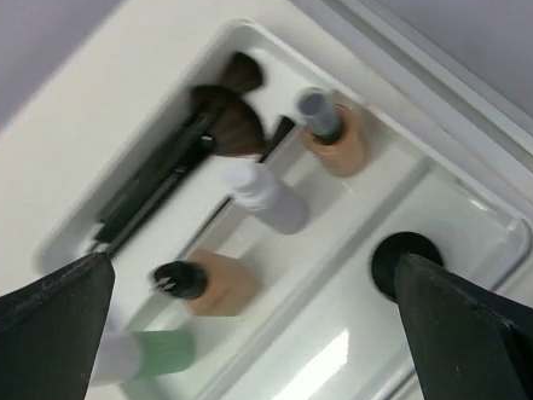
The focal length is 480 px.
### Scanning the photo from the right edge inward, does the green bottle @ (160, 351) show up later than the grey-capped tan bottle @ (339, 145)?
yes

### Is a small rightward camera yaw a good way to centre the tray @ (449, 206)?
yes

### If a spotlight sweeping sideways lit the grey-capped tan bottle @ (339, 145) first and then the dark-capped tan bottle @ (213, 283), which way was it moving, left or right?
left

### Suppose a hand presses on the camera-view right side of the green bottle @ (160, 351) and shoves it sideways; will the green bottle @ (160, 351) go toward the gripper or away from the gripper?
away from the gripper

### Compared with the left side of the image, does the right side show more or less of the tray @ (449, 206)?
more

